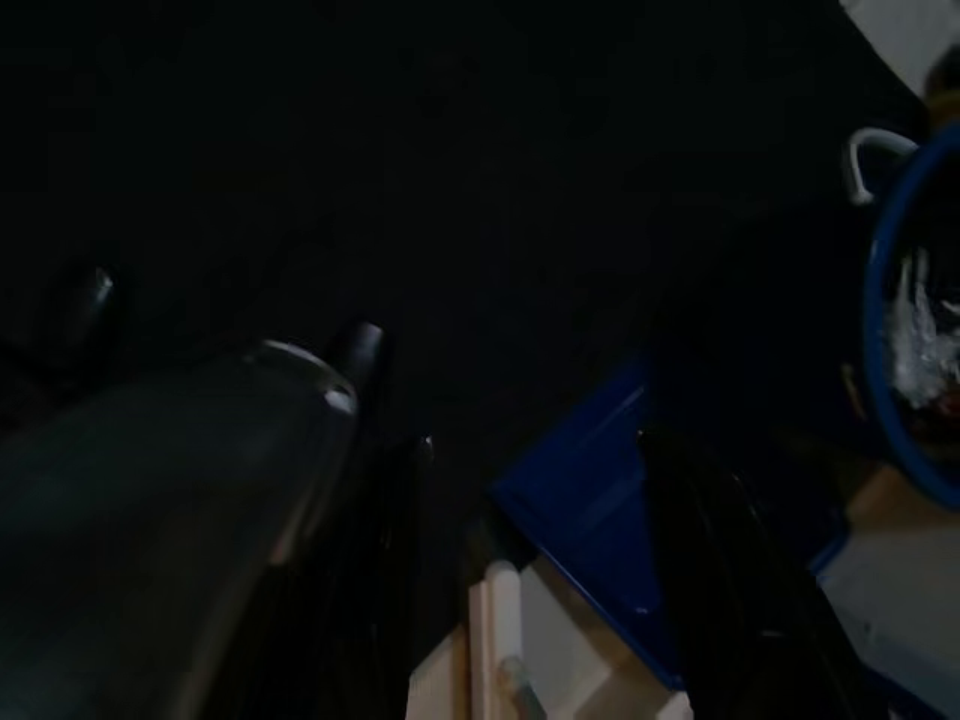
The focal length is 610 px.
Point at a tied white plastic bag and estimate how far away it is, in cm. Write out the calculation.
Pixel: (924, 353)
Edges: (917, 251), (929, 403)
Apparent span = sqrt((929 - 917)**2 + (403 - 251)**2) = 152 px
True span ~ 11.7 cm
Distance = focal length * true span / apparent span = 610 * 11.7 / 152 = 47.0 cm
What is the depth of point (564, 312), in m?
0.652
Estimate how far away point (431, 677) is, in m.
0.616
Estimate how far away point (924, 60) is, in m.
0.747
